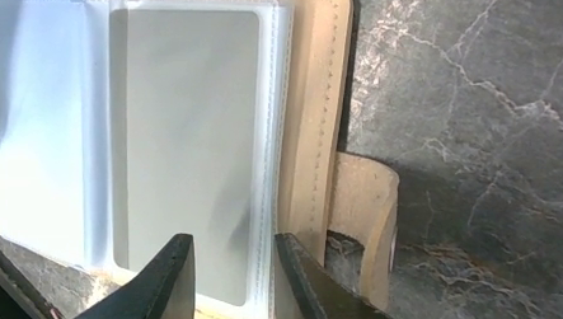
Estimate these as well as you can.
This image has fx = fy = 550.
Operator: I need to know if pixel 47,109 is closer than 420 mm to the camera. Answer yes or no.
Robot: Yes
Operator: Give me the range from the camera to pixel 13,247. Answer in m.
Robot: Approx. 0.231 m
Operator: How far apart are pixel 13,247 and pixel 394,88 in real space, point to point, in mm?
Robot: Approx. 181 mm
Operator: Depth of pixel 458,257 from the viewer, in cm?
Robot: Approx. 13.5 cm
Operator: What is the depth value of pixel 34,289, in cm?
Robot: Approx. 23.1 cm
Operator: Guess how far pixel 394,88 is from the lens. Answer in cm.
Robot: Approx. 13.7 cm
